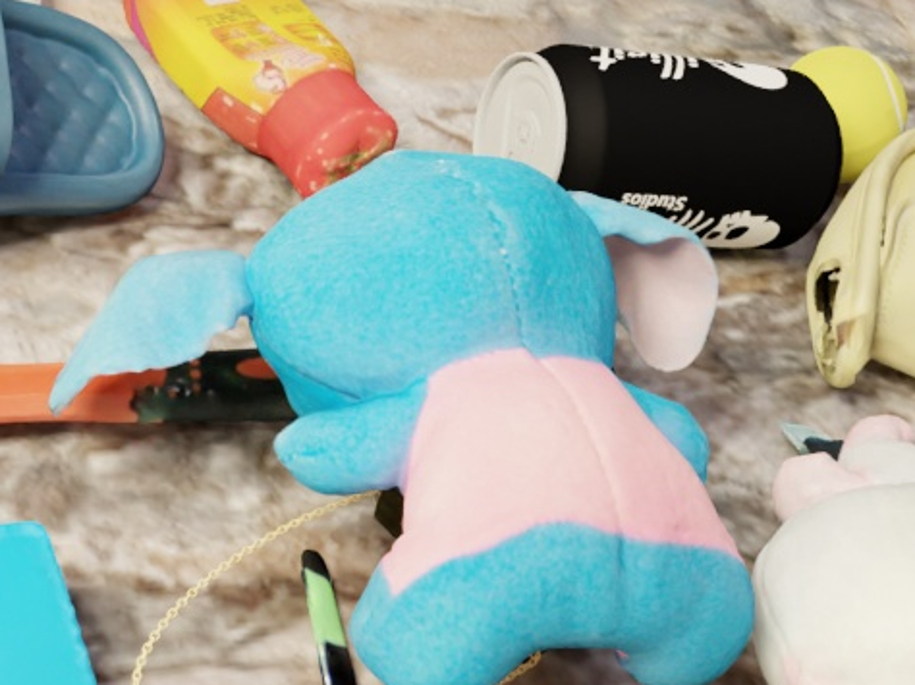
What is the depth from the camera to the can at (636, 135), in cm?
75.7
